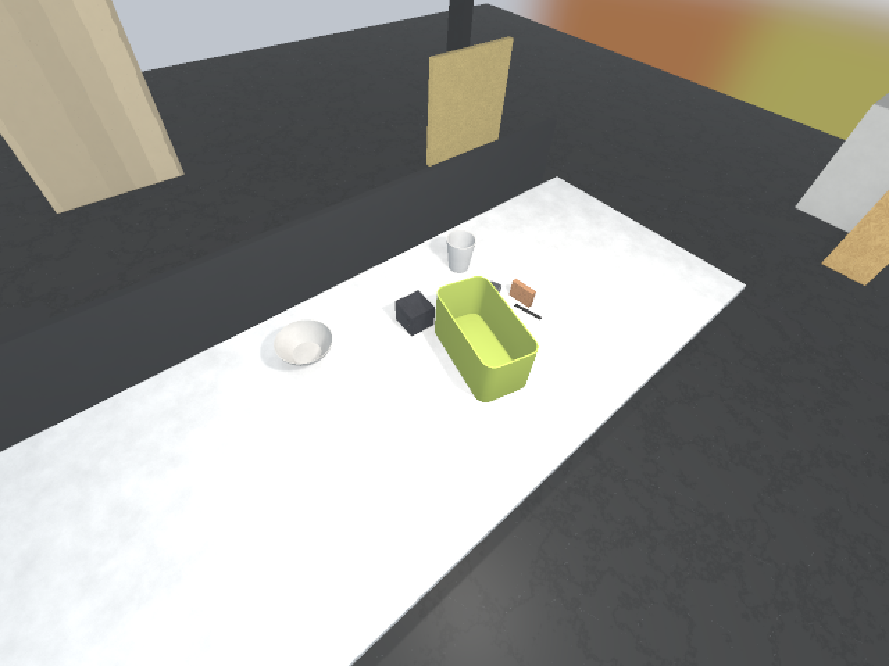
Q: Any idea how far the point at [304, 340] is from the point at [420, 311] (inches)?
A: about 11 in
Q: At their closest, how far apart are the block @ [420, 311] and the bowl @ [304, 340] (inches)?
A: about 7 in
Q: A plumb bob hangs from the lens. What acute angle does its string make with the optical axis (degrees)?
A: about 40 degrees
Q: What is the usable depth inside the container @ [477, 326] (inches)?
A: about 5 in
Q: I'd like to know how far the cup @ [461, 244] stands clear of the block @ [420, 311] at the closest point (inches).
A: about 7 in
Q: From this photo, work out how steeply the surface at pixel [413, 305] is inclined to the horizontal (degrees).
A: about 1 degree
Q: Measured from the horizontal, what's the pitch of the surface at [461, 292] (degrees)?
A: about 90 degrees
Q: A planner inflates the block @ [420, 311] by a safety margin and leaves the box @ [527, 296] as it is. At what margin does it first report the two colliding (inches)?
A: about 9 in
